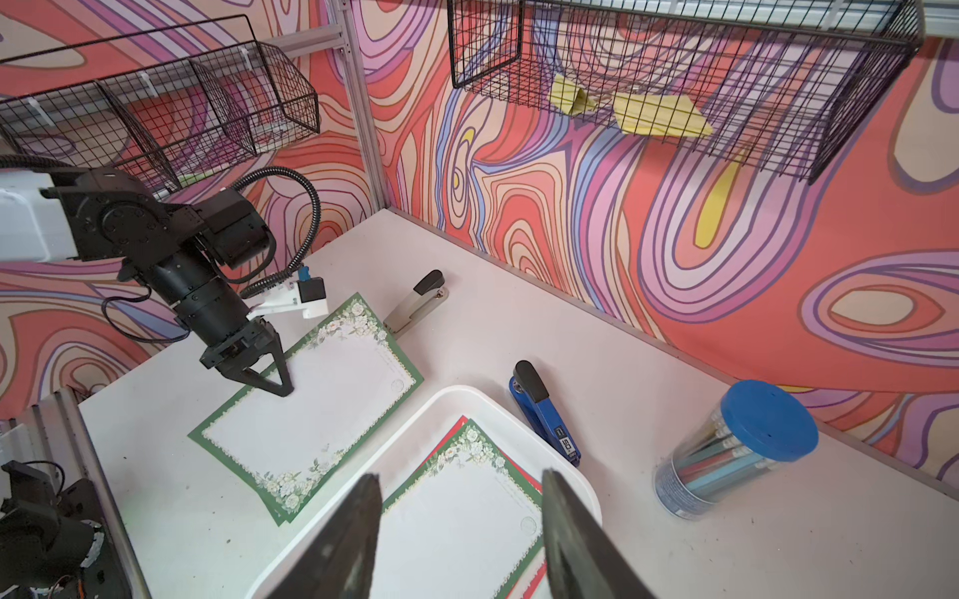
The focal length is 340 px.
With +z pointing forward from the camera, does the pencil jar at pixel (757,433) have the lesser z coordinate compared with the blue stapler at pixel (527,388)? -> yes
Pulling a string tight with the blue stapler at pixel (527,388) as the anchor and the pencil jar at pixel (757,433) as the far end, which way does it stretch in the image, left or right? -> right
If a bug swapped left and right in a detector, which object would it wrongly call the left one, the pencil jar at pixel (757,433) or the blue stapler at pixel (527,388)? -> the pencil jar
